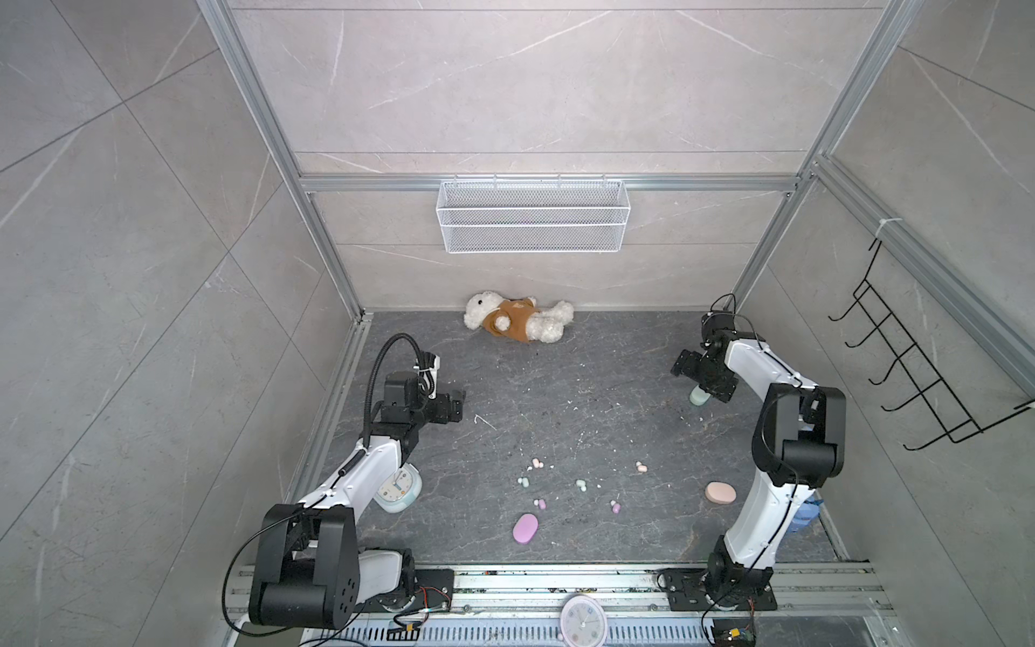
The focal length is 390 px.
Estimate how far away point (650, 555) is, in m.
0.795
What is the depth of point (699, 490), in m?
0.879
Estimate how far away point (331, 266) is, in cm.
109.5
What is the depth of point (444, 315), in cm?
122.6
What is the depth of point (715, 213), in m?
1.018
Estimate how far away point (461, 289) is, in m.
1.205
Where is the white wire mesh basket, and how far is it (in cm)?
(491, 221), 95.8 cm
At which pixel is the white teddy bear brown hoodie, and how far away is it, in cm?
(520, 317), 109.2 cm
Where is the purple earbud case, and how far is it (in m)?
(526, 527), 0.808 m
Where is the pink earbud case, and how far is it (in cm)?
(716, 491), 85.6 cm
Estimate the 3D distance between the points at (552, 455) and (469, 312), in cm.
47.7
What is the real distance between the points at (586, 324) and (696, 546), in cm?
64.0
